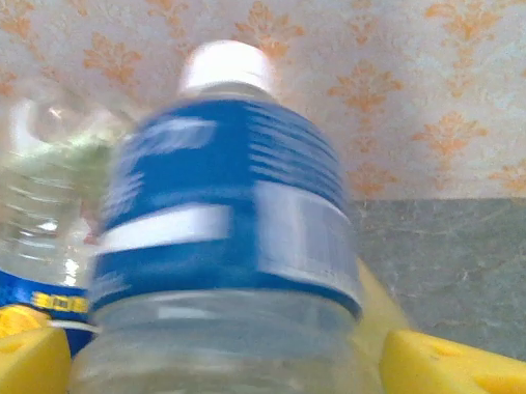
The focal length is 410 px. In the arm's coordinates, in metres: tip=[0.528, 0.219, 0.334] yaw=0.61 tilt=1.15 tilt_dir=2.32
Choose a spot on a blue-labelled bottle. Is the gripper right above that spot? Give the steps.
Blue-labelled bottle: at (221, 209)
Where the gripper would land: (226, 348)
Offset right in the picture ≈ 0.006 m
Offset up in the picture ≈ 0.023 m
Picture right, in the arm's axes = (cos(yaw), sin(yaw)) = (cos(0.61), sin(0.61)) = (0.820, 0.573)
Picture up, in the arm's axes = (-sin(yaw), cos(yaw)) = (-0.573, 0.820)
Move = offset right × picture right + offset up × picture up = 0.006 × (0.820, 0.573) + 0.023 × (-0.573, 0.820) = (-0.008, 0.022) m
Goal = tip + move = (0.528, 0.219) + (-0.008, 0.022) = (0.520, 0.241) m
Distance to move = √((-0.008)² + 0.022²) = 0.023 m
Lined up (within 0.02 m)? 0.023 ≥ 0.02, so no
